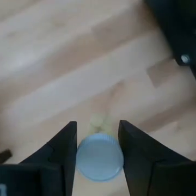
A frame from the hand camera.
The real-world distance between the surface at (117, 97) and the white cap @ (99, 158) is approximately 17.2 cm.
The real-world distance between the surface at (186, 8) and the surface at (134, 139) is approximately 19.7 cm.
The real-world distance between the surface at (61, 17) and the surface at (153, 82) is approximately 16.0 cm.
